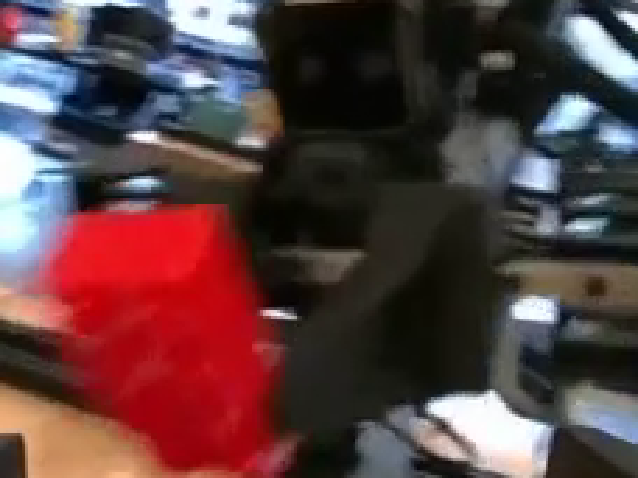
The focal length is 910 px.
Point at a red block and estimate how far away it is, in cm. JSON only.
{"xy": [149, 278], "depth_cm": 16.8}
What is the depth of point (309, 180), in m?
0.27
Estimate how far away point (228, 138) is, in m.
2.00
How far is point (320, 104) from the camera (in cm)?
26.8
